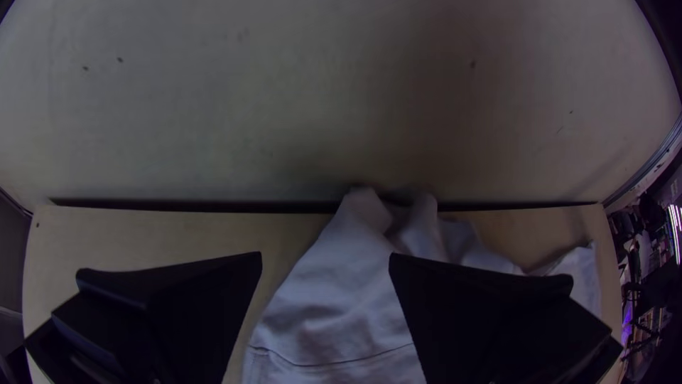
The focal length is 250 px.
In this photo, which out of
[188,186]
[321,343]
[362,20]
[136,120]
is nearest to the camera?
[362,20]

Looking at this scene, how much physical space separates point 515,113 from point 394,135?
101 millimetres

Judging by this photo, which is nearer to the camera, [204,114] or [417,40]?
[417,40]

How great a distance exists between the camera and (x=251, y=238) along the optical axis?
19.4cm

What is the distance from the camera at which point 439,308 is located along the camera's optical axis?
0.07 meters

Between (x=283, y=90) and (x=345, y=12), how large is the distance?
0.05 metres

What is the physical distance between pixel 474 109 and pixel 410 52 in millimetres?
66

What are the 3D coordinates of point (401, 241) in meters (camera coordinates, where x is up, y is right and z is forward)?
(-0.038, 0.062, 0.192)

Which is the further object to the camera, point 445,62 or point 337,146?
point 337,146

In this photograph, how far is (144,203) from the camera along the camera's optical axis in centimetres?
19.5

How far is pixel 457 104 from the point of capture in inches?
5.23

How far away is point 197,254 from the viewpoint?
0.18 m

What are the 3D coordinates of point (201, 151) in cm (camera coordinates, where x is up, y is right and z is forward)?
(3.0, -8.5, 15.2)

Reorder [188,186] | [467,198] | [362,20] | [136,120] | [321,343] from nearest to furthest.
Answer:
[362,20], [136,120], [321,343], [188,186], [467,198]

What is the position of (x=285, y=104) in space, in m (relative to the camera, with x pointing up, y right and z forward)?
(0.050, -0.022, 0.128)

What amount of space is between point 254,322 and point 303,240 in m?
0.08

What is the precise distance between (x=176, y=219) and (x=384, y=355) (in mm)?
209

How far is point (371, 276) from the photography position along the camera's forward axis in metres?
0.18

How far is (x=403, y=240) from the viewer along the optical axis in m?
0.19

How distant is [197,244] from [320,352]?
130mm

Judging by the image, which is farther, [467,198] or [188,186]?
[467,198]

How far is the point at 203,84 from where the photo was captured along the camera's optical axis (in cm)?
10.8

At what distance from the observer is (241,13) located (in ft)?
0.26
